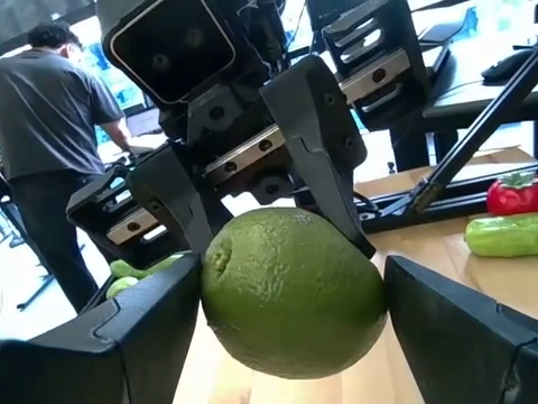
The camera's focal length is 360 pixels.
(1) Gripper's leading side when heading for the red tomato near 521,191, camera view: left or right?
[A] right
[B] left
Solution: A
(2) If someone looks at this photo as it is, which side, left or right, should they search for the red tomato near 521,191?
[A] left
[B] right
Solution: B
